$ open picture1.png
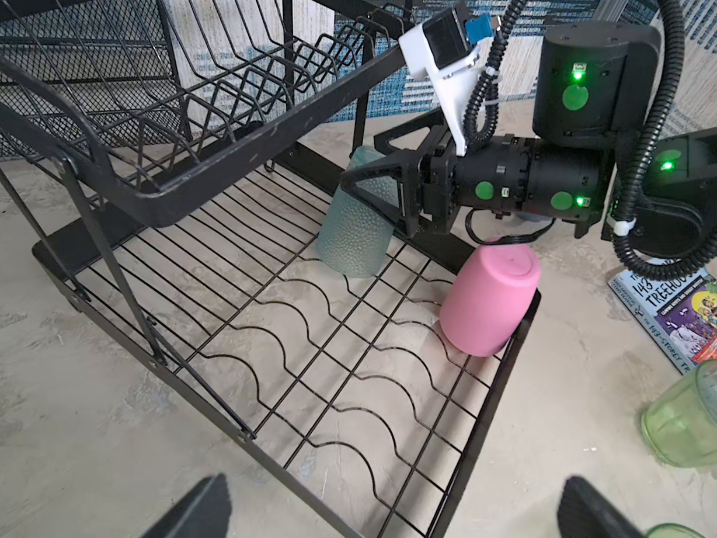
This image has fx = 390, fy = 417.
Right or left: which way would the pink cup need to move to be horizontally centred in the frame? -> left
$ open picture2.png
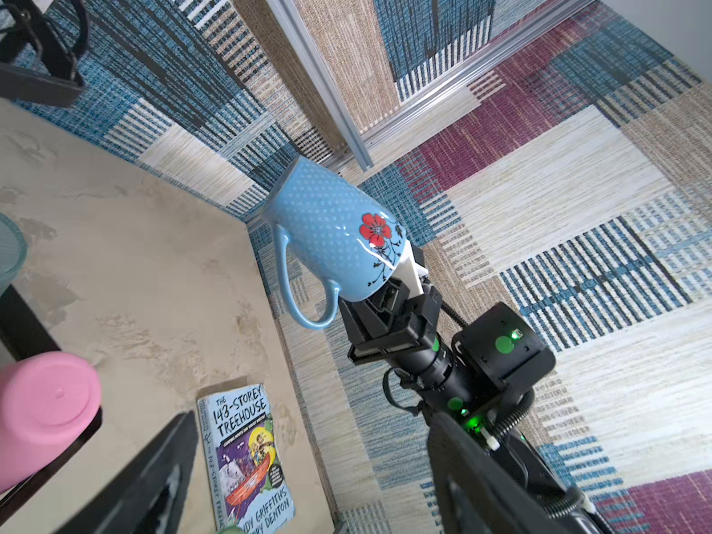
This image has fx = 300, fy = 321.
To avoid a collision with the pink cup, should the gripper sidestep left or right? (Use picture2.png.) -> right
